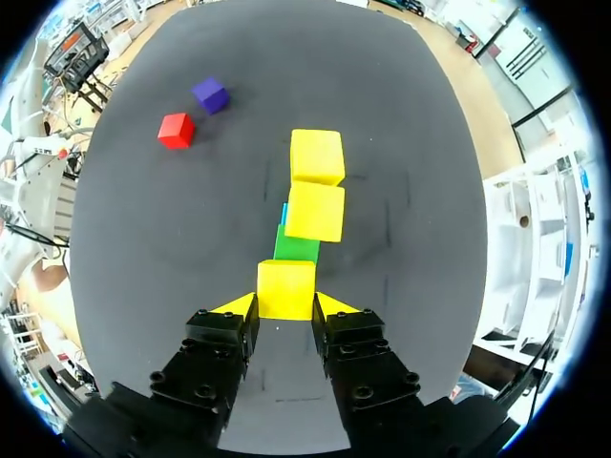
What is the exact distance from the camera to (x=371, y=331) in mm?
65

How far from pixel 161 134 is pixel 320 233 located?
195 millimetres

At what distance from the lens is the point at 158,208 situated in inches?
7.49

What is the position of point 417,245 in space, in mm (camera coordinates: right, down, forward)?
(146, 28, 200)

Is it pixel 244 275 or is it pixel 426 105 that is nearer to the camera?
pixel 244 275

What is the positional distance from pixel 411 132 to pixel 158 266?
0.355m

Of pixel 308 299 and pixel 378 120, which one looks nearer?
pixel 308 299

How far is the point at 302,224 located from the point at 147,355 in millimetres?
265

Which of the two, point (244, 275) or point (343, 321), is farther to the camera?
point (244, 275)

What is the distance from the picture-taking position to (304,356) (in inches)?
7.09

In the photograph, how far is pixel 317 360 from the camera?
180 mm

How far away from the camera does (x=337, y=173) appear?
0.367ft

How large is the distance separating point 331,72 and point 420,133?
0.150 m

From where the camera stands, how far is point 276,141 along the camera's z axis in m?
0.206

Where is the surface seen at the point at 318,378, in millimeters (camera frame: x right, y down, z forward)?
(30, 179, 177)

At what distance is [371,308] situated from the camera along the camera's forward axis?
19.0 cm

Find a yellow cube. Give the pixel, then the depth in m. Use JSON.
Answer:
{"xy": [286, 289], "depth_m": 0.095}

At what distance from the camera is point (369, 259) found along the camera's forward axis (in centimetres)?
19.6
